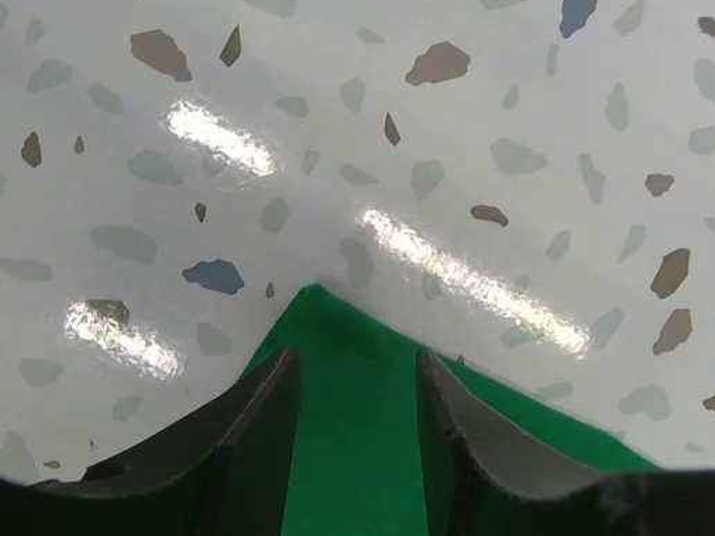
From the viewpoint of this photo, the spot at 363,475 is 20 cm away.
The spot at 122,78 sits 17 cm from the camera.
The camera sees the spot at 590,6 at a depth of 18 cm.
From the lens, the spot at 61,448 is about 19 cm away.
The spot at 553,323 has a depth from the camera of 20 cm.
The photo places the spot at 463,337 at a depth of 19 cm.
Judging by eye, the spot at 320,238 is 19 cm from the camera.
